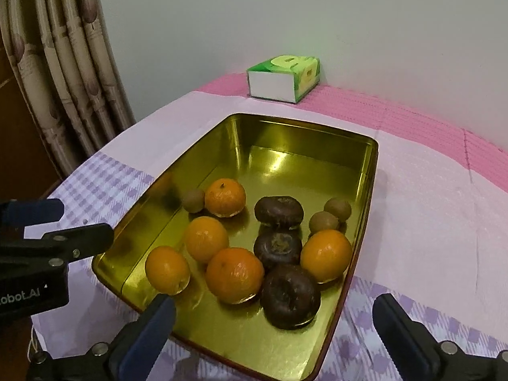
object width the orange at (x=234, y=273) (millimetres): 39
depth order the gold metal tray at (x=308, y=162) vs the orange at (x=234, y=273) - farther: gold metal tray
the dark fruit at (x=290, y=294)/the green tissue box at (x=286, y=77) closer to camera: dark fruit
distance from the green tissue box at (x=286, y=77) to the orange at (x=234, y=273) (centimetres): 34
